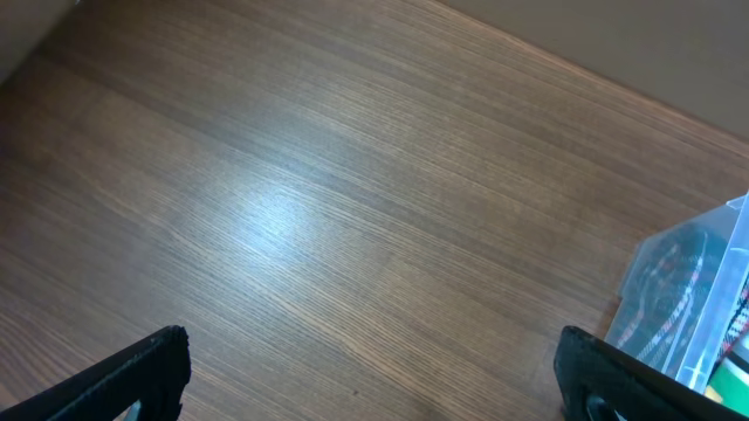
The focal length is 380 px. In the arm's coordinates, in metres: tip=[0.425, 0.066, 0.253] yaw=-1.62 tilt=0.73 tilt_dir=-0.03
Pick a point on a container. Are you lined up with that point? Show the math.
Container: pixel (682, 290)
Where the gripper would land if it went straight down: (377, 326)
Offset right in the picture ≈ 0.214 m
Offset up in the picture ≈ 0.027 m
Picture right, in the arm's axes = (cos(yaw), sin(yaw)) = (cos(-1.62), sin(-1.62)) = (-0.049, -0.999)
Picture up, in the arm's axes = (-sin(yaw), cos(yaw)) = (0.999, -0.049)
Move = offset right × picture right + offset up × picture up = 0.214 × (-0.049, -0.999) + 0.027 × (0.999, -0.049) = (0.016, -0.215) m
Target = tip + move = (0.425, 0.066) + (0.016, -0.215) = (0.441, -0.149) m
Distance to move = √(0.016² + (-0.215)²) = 0.216 m
Lined up (within 0.02 m)? 0.216 ≥ 0.02, so no
